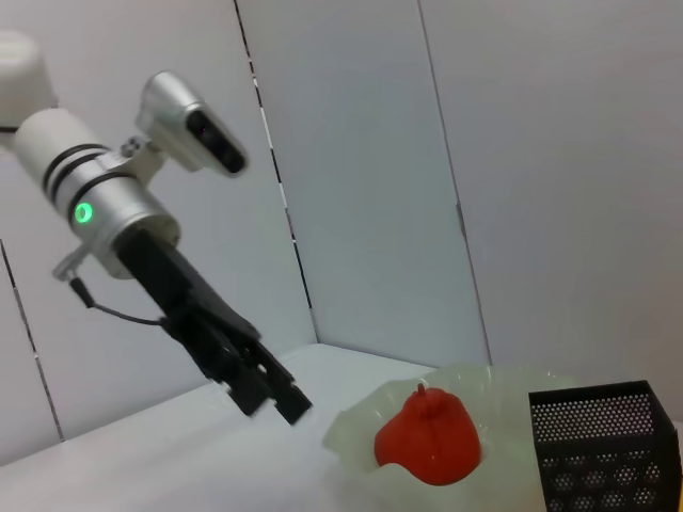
[INFO] the orange @ column 429, row 435 est. width (cm): 7.9
[INFO] point-to-point distance the plate @ column 346, row 431–the orange @ column 429, row 435 (cm): 7.7
